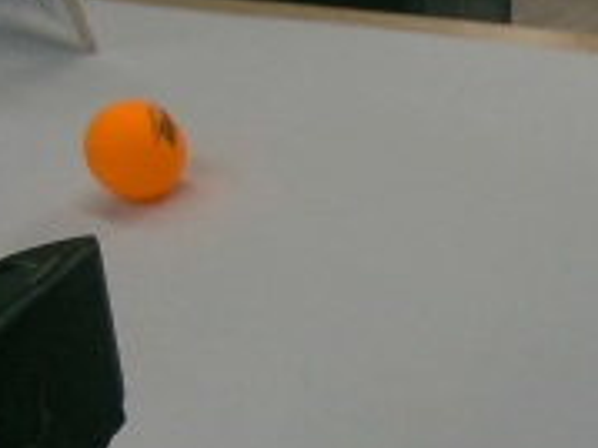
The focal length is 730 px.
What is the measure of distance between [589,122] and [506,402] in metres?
0.19

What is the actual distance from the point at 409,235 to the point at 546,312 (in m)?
0.07

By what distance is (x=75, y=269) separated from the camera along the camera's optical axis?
85 mm

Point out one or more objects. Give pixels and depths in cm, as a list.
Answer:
- ball (135, 152): 30.3 cm

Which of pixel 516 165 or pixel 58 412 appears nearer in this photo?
pixel 58 412

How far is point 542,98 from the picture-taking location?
363 millimetres

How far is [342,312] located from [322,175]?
103mm

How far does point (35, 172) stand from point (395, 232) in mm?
186

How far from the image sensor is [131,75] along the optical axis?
484 millimetres

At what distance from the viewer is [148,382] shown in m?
0.22

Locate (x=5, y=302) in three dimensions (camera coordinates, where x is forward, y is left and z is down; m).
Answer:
(0.076, 0.028, 0.008)

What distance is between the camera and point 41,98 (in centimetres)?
46.6

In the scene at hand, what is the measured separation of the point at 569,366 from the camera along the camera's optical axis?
0.634 ft

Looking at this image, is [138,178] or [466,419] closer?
[466,419]

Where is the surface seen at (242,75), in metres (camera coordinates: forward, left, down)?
(0.459, 0.032, -0.089)

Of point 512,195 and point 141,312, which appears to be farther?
point 512,195

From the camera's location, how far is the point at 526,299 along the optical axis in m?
0.22

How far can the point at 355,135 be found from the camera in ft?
1.17
